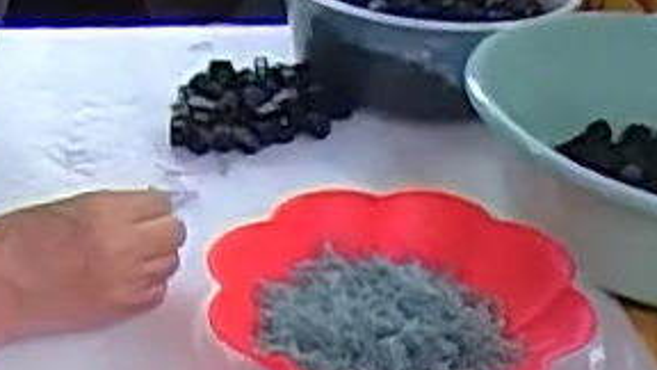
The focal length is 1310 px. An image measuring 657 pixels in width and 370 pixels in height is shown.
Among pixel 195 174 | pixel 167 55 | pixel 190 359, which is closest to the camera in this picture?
pixel 190 359

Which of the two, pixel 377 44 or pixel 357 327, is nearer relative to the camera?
pixel 357 327

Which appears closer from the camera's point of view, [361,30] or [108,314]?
[108,314]

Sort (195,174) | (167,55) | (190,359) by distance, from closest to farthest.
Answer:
(190,359), (195,174), (167,55)

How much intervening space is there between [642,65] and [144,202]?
1.231 ft

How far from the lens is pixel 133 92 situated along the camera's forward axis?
94.7 centimetres

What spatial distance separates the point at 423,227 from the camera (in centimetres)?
77.2

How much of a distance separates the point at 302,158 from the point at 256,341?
226 millimetres

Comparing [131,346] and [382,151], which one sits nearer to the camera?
[131,346]

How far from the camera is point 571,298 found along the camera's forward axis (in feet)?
2.320

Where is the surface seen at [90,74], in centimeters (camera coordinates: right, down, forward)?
(-17.4, -8.1, 97.5)

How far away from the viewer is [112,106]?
0.946 m

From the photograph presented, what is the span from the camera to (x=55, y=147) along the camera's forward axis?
898 millimetres

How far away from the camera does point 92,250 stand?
0.697 metres

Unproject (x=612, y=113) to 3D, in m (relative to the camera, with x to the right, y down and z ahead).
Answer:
(0.204, -0.052, 0.930)

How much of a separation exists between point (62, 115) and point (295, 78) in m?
0.168

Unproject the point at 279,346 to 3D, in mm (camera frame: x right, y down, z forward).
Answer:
(-25, 82, 671)

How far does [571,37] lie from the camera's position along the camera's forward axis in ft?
2.898

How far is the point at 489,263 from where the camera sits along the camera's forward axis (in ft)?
2.486

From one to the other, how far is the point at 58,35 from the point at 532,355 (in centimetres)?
49.3

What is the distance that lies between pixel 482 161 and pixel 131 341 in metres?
0.289

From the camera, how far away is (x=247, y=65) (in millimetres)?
970

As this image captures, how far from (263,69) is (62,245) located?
0.308m
